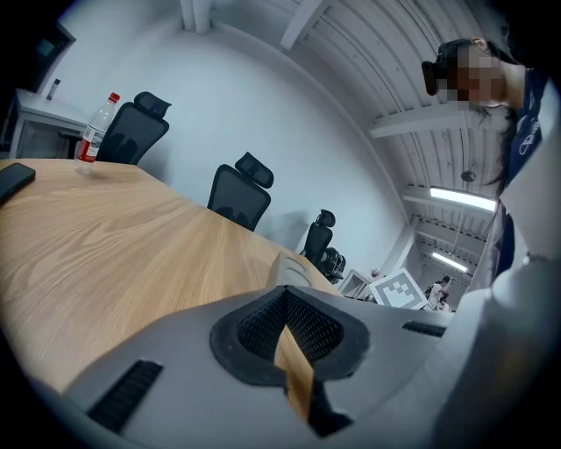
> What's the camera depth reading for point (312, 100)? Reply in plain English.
The distance between the camera and point (312, 100) comes out to 4.4 ft.
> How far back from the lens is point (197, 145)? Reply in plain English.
The photo places point (197, 145) at a depth of 3.7 ft.
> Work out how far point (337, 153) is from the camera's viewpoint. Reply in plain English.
In this image, the depth of point (337, 153) is roughly 5.5 ft.
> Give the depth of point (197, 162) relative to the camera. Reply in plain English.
From the look of it, point (197, 162) is 3.8 ft from the camera.
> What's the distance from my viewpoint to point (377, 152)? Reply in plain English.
Relative to the camera, point (377, 152) sits at a depth of 5.8 ft.
